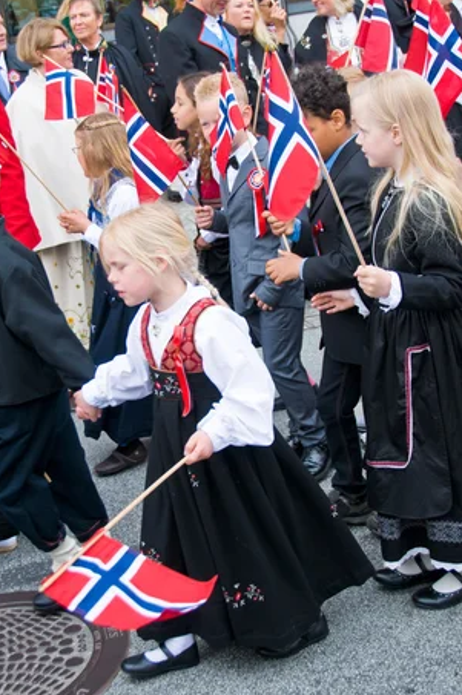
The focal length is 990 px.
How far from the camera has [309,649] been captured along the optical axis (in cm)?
322

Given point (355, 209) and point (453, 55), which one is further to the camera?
point (453, 55)

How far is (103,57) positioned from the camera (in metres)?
6.63

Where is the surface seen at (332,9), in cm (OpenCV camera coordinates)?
(70, -233, 677)

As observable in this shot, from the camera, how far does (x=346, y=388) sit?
391 cm

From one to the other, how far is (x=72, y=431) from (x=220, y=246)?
5.45 feet

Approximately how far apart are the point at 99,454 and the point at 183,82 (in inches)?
80.4

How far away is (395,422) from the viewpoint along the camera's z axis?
328 cm

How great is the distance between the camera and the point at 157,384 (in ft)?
10.4

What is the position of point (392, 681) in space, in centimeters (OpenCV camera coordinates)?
(48, 100, 300)

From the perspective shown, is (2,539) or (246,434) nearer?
(246,434)

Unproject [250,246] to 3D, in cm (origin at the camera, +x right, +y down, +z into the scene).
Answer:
(9, -46, 448)

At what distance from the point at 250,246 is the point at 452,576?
5.83ft

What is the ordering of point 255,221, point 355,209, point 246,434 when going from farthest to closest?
point 255,221
point 355,209
point 246,434

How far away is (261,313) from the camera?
453 cm

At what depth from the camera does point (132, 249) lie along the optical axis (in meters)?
3.03

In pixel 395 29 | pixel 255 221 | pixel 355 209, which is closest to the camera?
pixel 355 209

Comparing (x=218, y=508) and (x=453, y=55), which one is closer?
(x=218, y=508)

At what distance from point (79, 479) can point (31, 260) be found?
90 centimetres

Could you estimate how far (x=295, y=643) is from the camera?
3181 mm

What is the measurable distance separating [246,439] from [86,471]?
1263mm

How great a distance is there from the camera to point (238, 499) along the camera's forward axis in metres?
3.09

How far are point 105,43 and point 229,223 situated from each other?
342 centimetres
